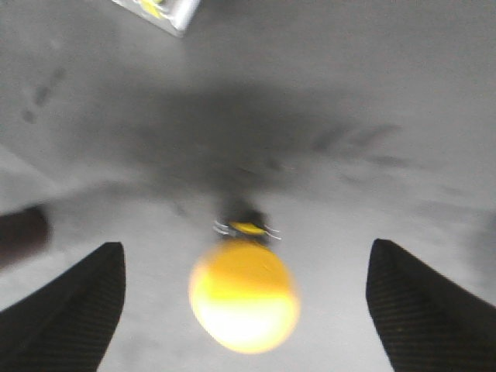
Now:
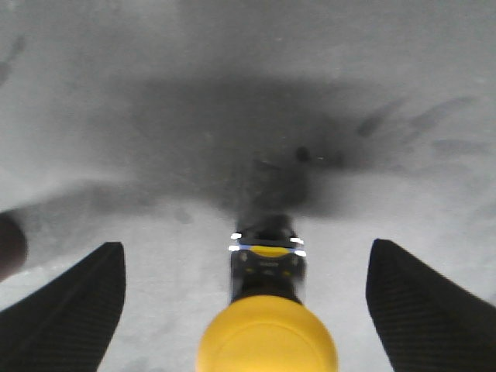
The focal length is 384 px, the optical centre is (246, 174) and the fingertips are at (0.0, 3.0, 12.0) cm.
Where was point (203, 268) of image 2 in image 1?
[195, 254]
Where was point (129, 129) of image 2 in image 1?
[141, 138]
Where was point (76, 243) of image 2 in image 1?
[93, 233]
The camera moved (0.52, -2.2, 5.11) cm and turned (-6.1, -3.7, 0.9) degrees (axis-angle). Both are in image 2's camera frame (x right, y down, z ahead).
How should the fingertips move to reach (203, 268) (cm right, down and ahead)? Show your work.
In image 1: (195, 254)
Lens distortion: small
Without the rotation = (195, 254) rotated by (6.1, 3.7, -0.9) degrees = (222, 212)
Disparity in y = 212 - 268 = -56 px
Pixels from centre = 212 - 174 = 38 px
Depth = (focal length * move down - pixels from centre * move ahead) / disparity = (384 * (-2.2) - 38 * 5.11) / (-56) = (-844.8 - 194.18) / (-56) = -1038.98 / (-56) = 18.6 cm
Right of the camera = (x - centre x) * depth / focal length = (203 - 246) * 18.6 / 384 = -2.1 cm
Down from the camera = (y - centre y) * depth / focal length = (268 - 174) * 18.6 / 384 = 4.6 cm
Offset = (right, down, depth) - fingertips = (-2.1, 4.6, 18.6) - (0.0, 3.0, 12.0) = (-2.1, 1.6, 6.6) cm
Is that point where the fingertips would close? no
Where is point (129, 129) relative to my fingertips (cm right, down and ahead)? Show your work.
In image 1: (141, 138)
Lens distortion: small
Without the rotation = (141, 138) rotated by (6.1, 3.7, -0.9) degrees = (165, 99)
Disparity in x = 165 - 129 = 36 px
Pixels from centre = 165 - 246 = -81 px
Depth = (focal length * move right - pixels from centre * move ahead) / disparity = (384 * 0.52 - (-81) * 5.11) / 36 = (199.68 - (-413.91)) / 36 = 613.59 / 36 = 17.0 cm
Right of the camera = (x - centre x) * depth / focal length = (129 - 246) * 17.0 / 384 = -5.2 cm
Down from the camera = (y - centre y) * depth / focal length = (129 - 174) * 17.0 / 384 = -2.0 cm
Offset = (right, down, depth) - fingertips = (-5.2, -2.0, 17.0) - (0.0, 3.0, 12.0) = (-5.2, -5.0, 5.0) cm
Is that point where the fingertips would close? no
